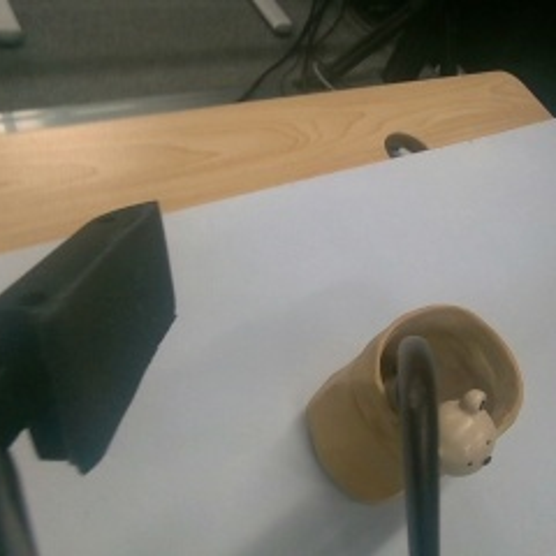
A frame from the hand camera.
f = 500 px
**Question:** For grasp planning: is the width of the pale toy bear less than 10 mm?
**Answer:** no

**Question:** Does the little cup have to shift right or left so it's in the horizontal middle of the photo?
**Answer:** left

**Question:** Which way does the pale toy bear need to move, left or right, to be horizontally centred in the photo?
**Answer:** left

